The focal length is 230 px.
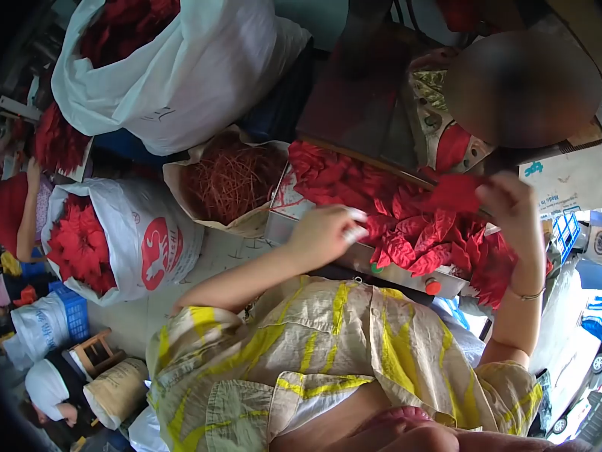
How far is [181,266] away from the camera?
3.182 feet

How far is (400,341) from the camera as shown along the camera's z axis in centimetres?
23.7

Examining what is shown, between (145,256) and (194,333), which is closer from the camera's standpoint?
(194,333)

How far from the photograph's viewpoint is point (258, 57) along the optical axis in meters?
0.382

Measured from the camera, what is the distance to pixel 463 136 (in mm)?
260

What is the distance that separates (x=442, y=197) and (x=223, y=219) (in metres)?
0.512

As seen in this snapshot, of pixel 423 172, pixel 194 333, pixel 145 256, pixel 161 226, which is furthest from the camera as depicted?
pixel 161 226

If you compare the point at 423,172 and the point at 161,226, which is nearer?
the point at 423,172

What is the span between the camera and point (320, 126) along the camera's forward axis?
0.344 meters

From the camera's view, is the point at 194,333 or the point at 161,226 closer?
the point at 194,333

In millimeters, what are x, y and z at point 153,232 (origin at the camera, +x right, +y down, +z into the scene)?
(-509, 23, 673)

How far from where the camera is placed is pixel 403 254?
42.7 centimetres

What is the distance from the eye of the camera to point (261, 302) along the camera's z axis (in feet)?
1.492

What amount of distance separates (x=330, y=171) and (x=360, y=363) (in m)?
0.349

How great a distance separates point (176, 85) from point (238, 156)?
363 millimetres

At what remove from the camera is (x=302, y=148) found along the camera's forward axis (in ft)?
1.470

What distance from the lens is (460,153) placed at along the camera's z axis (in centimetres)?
26.8

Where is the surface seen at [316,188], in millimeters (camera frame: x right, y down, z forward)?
(29, -73, 445)

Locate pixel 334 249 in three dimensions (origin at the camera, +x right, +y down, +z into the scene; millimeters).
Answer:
(51, 36, 349)

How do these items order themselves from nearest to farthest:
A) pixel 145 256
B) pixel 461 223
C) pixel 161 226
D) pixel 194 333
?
pixel 194 333 → pixel 461 223 → pixel 145 256 → pixel 161 226

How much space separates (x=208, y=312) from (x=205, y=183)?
1.447ft

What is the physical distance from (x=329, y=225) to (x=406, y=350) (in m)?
0.206

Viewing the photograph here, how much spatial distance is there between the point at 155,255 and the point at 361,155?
71.7 cm
